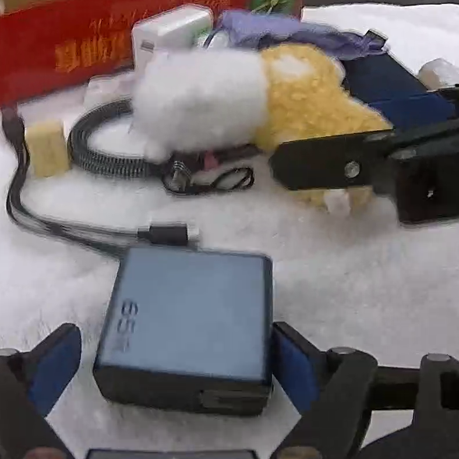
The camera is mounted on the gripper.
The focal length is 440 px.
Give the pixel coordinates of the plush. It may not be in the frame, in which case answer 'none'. column 235, row 100
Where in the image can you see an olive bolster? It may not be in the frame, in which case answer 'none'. none
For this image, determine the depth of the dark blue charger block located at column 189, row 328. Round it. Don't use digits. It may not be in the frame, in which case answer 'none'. five inches
